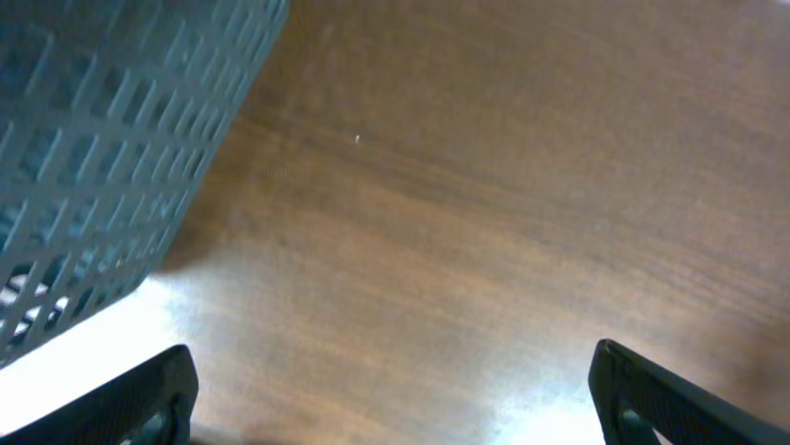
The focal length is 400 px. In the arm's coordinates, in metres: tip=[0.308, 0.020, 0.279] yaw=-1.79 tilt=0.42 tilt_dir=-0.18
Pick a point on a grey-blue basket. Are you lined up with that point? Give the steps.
Grey-blue basket: pixel (127, 72)
Where the gripper would land: (400, 249)
Error right in the image ≈ -0.136 m
Error up in the image ≈ 0.104 m
Image right, in the arm's axes = (cos(yaw), sin(yaw)) = (cos(-1.79), sin(-1.79)) = (-0.217, -0.976)
Image up, in the arm's axes = (-sin(yaw), cos(yaw)) = (0.976, -0.217)
Move = error right × image right + error up × image up = -0.136 × (-0.217, -0.976) + 0.104 × (0.976, -0.217) = (0.131, 0.110) m
New position = tip + move = (0.308, 0.020) + (0.131, 0.110) = (0.439, 0.130) m
Length of the move = √(0.131² + 0.110²) = 0.171 m
Lined up (within 0.02 m)? 0.171 ≥ 0.02, so no
